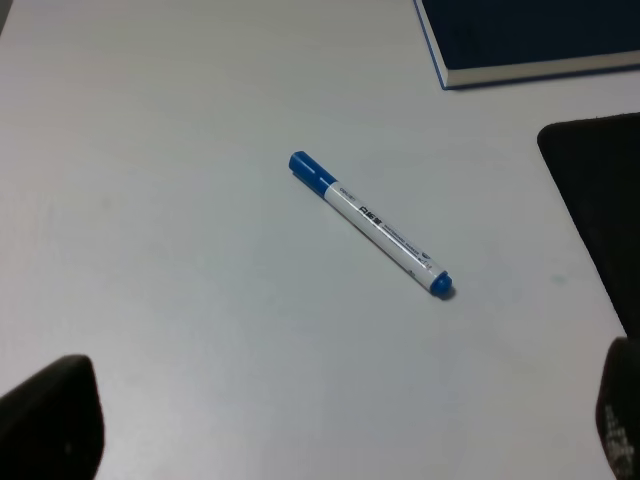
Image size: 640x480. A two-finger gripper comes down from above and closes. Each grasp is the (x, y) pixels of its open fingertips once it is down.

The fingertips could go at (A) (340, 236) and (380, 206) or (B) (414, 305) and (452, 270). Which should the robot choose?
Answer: A

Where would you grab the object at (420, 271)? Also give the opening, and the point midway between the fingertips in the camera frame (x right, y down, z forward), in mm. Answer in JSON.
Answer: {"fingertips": [[346, 239], [383, 210]], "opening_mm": 35, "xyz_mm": [26, -12, 396]}

